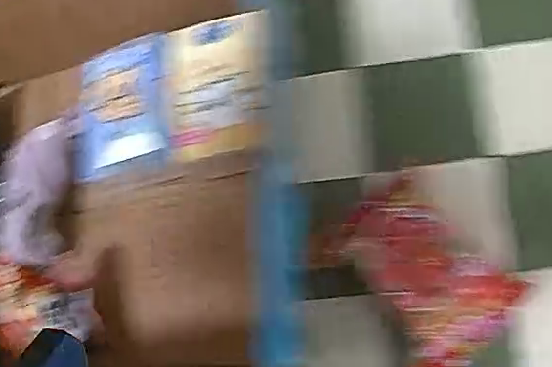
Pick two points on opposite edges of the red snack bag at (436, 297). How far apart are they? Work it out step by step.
Physical size ≈ 10.3 cm
Edges: (350, 211), (484, 345)
Apparent size = sqrt((484 - 350)^2 + (345 - 211)^2) = 190 px
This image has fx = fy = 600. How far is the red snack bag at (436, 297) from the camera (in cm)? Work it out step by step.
Distance from the camera = focal length * physical size / apparent size = 600 * 10.3 / 190 = 32.5 cm
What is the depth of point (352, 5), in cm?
40.4
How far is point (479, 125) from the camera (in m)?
0.361
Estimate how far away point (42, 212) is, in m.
0.365
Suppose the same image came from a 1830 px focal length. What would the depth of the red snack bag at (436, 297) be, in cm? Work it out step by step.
Distance from the camera = focal length * physical size / apparent size = 1830 * 10.3 / 190 = 99.2 cm
